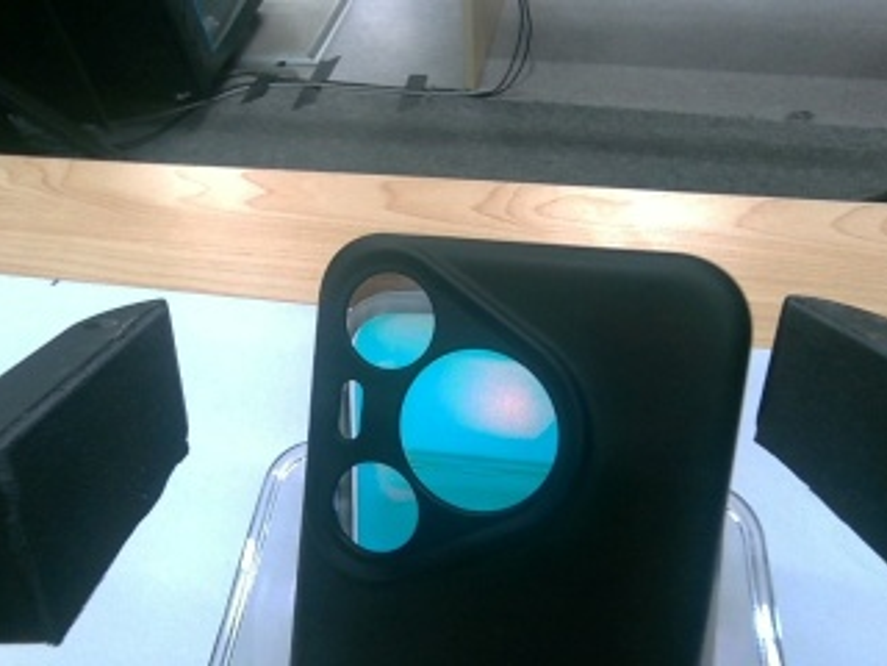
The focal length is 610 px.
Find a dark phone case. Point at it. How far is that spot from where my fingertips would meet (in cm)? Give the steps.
Where the fingertips would meet: at (476, 367), depth ≈ 11.2 cm
Dark phone case: at (566, 578), depth ≈ 11.3 cm
Forward = object depth − fingertip depth = 11.3 − 11.2 = 0.1 cm
Right of the fingertips ≈ 1.7 cm
Down from the fingertips ≈ 4.0 cm
Straight-line distance = √(forward² + right² + down²) = √(0.1² + 1.7² + 4.0²) = 4.3 cm
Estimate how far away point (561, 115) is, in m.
1.405
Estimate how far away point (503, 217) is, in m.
0.298
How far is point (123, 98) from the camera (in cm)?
133.7
